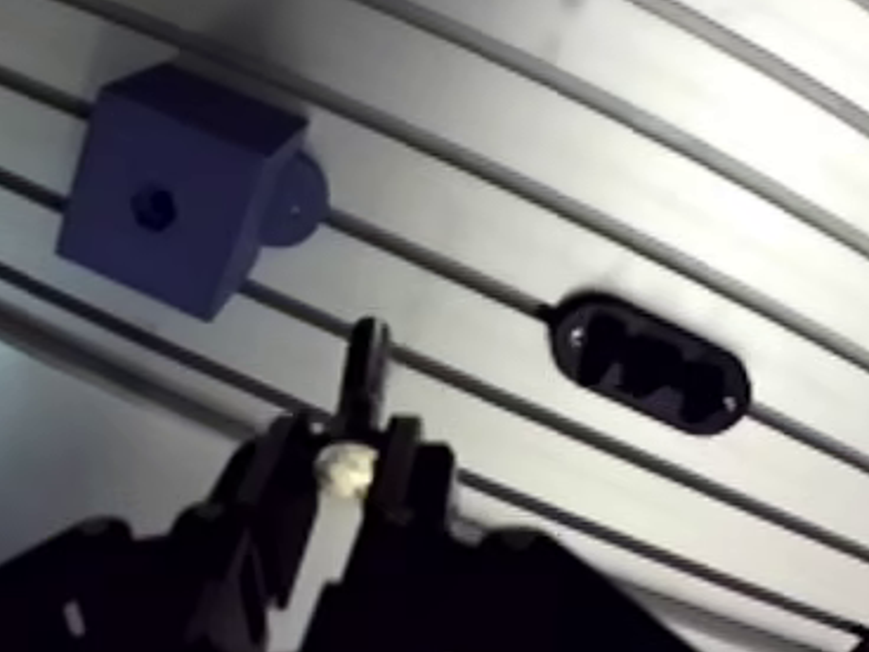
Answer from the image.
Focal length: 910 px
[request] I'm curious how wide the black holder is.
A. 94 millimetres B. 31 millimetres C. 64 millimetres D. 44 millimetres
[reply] D.
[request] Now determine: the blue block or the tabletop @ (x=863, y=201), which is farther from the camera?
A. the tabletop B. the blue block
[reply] A.
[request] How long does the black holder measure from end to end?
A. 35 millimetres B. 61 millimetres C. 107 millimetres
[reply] C.
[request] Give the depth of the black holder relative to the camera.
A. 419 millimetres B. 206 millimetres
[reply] A.
